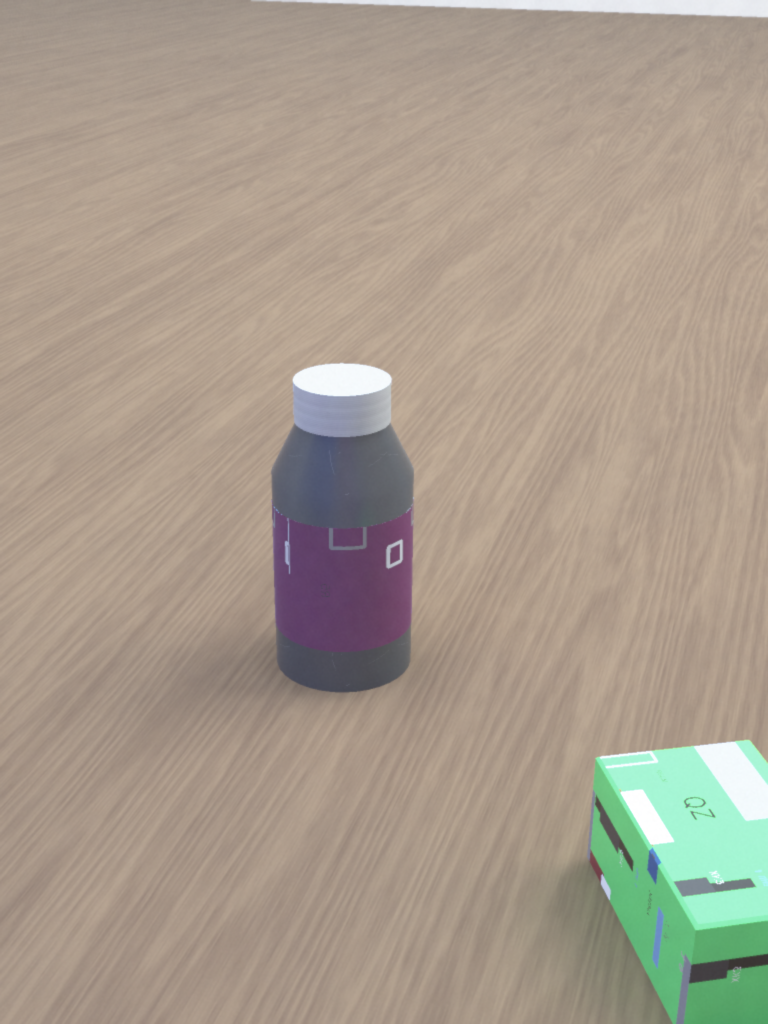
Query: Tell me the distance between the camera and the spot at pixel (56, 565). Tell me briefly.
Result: 51.9 cm.
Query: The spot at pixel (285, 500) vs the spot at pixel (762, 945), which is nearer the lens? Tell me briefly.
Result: The spot at pixel (762, 945) sits closer.
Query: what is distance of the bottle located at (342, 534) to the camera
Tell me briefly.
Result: Maybe 41.5 cm.
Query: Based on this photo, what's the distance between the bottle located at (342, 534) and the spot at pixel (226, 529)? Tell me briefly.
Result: That's roughly 14.3 cm.
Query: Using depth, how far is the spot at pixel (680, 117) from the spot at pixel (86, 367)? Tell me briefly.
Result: The distance is about 101.4 cm.
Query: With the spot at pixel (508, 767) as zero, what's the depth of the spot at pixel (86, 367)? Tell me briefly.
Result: 32.9 cm, approximately.
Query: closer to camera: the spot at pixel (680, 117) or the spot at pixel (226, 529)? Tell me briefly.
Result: Closer: the spot at pixel (226, 529)
